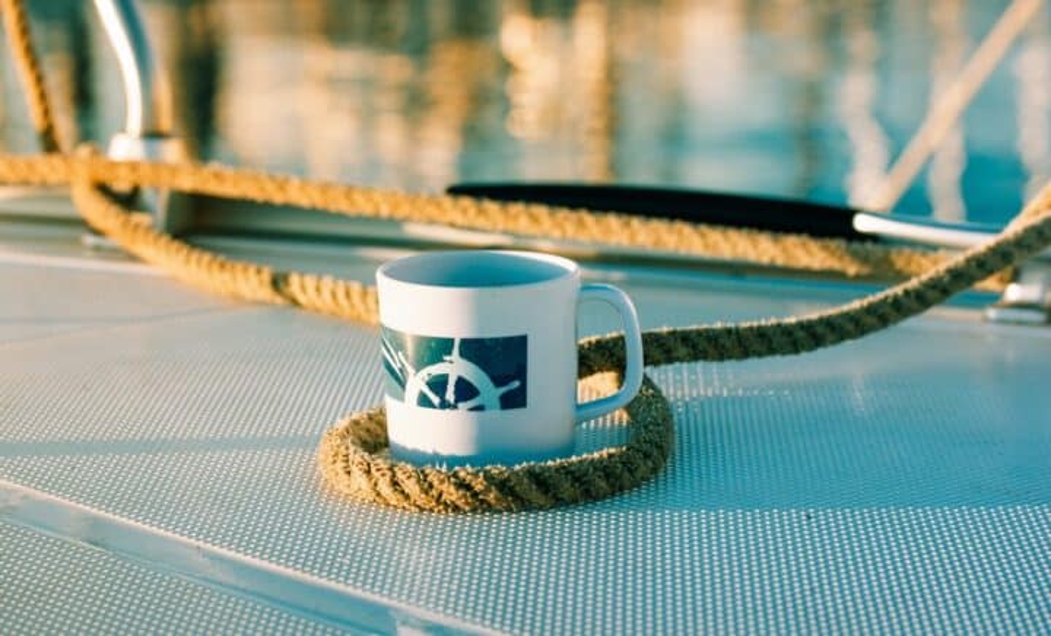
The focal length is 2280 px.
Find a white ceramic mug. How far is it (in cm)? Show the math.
Location: (491, 356)
Endpoints: (383, 359), (640, 350)
Apparent span = sqrt((640 - 383)^2 + (359 - 350)^2) = 257 px
Actual span: about 10.5 cm
Depth = focal length * actual span / apparent span = 2280 * 10.5 / 257 = 93.2 cm
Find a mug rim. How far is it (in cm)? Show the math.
Location: (447, 254)
Endpoints: (377, 270), (578, 267)
Apparent span = sqrt((578 - 377)^2 + (270 - 267)^2) = 201 px
Actual span: about 8.4 cm
Depth = focal length * actual span / apparent span = 2280 * 8.4 / 201 = 95.3 cm
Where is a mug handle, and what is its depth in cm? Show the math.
Location: (629, 352)
Endpoints: (613, 410), (618, 289)
Apparent span = sqrt((618 - 613)^2 + (410 - 289)^2) = 121 px
Actual span: about 5.1 cm
Depth = focal length * actual span / apparent span = 2280 * 5.1 / 121 = 96.1 cm
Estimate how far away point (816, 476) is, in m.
0.964
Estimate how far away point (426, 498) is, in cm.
91.2
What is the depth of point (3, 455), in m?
0.989
